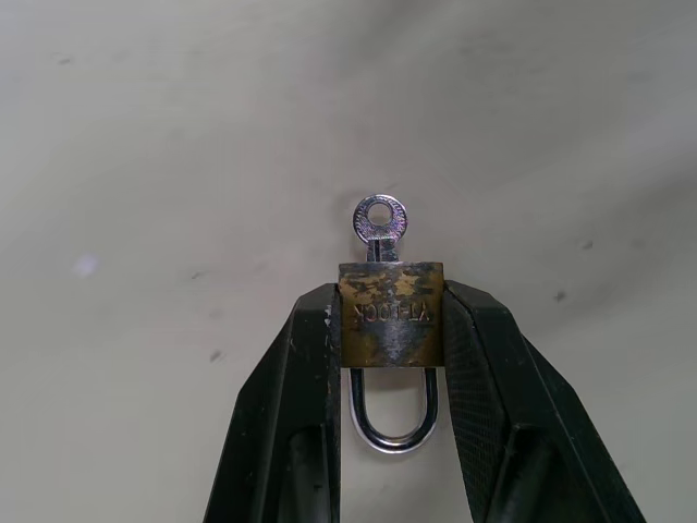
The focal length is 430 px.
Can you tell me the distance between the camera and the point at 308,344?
0.072 metres

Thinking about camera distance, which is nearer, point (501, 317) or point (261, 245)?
point (501, 317)

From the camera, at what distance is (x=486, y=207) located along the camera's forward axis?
0.342 ft

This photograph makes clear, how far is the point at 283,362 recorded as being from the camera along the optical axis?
7.0 centimetres

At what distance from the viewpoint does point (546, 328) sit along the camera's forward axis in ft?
0.321

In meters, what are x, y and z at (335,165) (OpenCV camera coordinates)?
(-0.003, -0.026, 0.112)

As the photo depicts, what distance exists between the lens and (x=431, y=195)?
10.7 cm

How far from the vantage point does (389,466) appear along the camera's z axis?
0.311ft

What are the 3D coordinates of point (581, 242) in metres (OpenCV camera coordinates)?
(0.055, -0.005, 0.100)

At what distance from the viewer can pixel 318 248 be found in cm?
11.0

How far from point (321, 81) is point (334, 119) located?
0.040 feet

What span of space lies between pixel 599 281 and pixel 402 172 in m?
0.053

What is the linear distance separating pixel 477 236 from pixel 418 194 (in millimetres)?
18

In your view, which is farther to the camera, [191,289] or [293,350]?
[191,289]

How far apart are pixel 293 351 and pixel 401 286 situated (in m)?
0.032

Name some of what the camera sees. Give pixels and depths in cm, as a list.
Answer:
- small silver key (379, 221): 10.8 cm
- brass padlock (391, 314): 9.4 cm

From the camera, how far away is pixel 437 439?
95 millimetres
